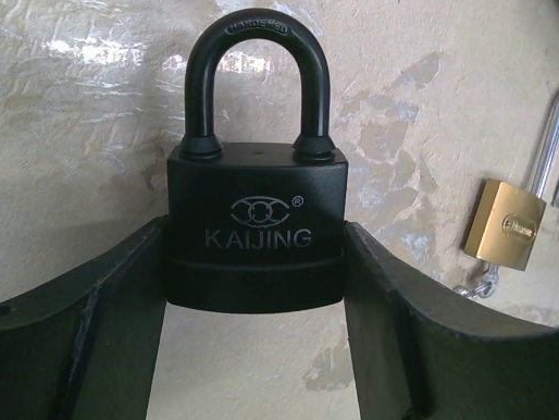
Question: Would you mind estimating how wide the black padlock is? No need to be exact.
Answer: 50 millimetres.

